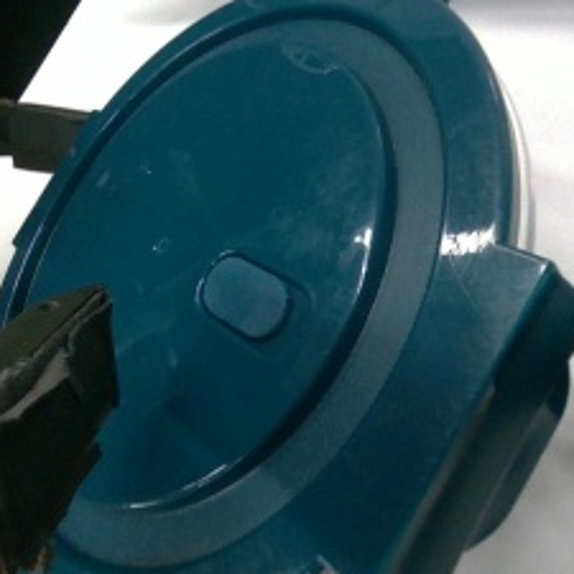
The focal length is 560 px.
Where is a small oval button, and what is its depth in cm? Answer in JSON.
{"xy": [246, 297], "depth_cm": 9.9}
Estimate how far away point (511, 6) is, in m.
0.178
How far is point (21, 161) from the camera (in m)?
0.199
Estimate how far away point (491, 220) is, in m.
0.079
